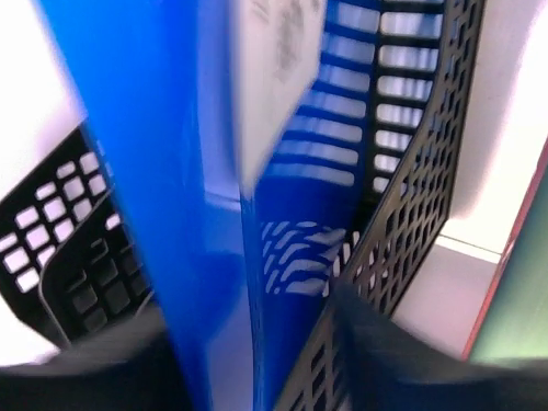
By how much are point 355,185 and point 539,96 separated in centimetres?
16.9

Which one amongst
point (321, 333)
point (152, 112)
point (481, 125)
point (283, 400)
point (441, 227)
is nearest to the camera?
point (152, 112)

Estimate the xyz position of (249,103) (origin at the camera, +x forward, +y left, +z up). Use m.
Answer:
(0.091, 0.005, 0.021)

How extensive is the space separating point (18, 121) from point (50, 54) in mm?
58

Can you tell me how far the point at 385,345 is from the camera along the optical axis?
0.270ft

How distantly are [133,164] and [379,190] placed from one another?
373mm

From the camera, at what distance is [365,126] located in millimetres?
385

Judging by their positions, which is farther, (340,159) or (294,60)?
(340,159)

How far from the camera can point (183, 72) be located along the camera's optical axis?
6.5 centimetres

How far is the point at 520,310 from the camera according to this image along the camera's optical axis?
136mm

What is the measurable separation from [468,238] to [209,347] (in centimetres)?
36.0

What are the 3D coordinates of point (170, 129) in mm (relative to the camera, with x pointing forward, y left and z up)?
(64, 15, 11)

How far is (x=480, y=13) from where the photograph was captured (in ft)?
0.936

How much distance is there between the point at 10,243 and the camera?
0.313 meters

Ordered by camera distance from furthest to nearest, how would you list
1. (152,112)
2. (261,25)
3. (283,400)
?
1. (283,400)
2. (261,25)
3. (152,112)

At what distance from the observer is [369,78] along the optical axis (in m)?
0.359

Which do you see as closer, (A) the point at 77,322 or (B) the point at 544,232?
(B) the point at 544,232

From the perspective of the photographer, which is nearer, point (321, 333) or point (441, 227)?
point (321, 333)

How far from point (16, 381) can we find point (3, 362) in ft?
1.316

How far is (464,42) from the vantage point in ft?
0.877

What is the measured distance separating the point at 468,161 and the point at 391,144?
0.217 feet

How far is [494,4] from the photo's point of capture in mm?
286

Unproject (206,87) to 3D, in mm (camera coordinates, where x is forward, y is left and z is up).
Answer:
(73, 11, 20)
